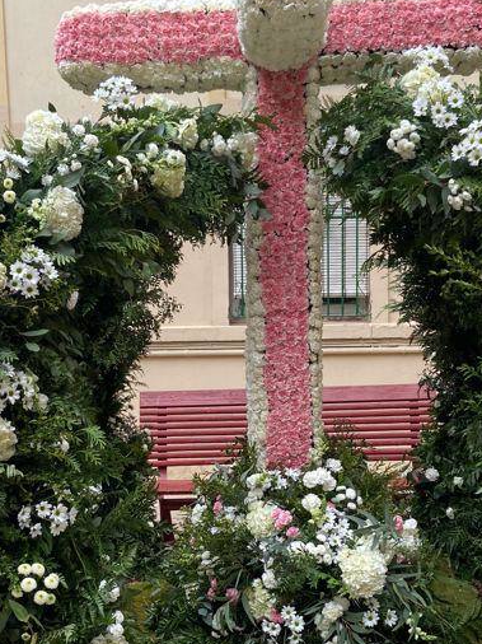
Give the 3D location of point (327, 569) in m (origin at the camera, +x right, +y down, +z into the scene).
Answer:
(0.32, 0.92, 3.26)

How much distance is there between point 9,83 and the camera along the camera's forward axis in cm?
750

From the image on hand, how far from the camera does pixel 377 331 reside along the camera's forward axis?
24.3 ft

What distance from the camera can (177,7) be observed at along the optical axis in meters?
3.55

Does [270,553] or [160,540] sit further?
[160,540]

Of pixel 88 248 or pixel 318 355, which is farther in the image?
pixel 318 355

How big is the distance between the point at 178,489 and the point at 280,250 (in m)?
2.02

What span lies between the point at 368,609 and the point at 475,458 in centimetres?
116

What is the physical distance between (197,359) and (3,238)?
15.9ft

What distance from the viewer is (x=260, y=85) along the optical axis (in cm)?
356

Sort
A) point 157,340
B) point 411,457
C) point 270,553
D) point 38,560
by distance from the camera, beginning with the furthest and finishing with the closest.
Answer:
point 157,340 → point 411,457 → point 270,553 → point 38,560

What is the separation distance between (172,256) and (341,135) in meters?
0.82

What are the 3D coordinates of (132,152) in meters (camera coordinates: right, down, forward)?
(-0.34, -0.53, 2.92)

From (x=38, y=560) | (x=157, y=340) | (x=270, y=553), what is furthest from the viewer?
(x=157, y=340)

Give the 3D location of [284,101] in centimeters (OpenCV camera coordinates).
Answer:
(16, -83, 356)

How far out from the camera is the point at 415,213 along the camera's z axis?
137 inches

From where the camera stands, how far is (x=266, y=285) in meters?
3.59

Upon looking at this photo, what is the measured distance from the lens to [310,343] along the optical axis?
3630 mm

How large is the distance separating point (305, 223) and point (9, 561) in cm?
178

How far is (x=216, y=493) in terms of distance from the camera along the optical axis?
12.1 ft

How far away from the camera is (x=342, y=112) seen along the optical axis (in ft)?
11.5

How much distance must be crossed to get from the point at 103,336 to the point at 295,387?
0.94m

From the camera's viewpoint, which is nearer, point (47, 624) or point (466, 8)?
point (47, 624)
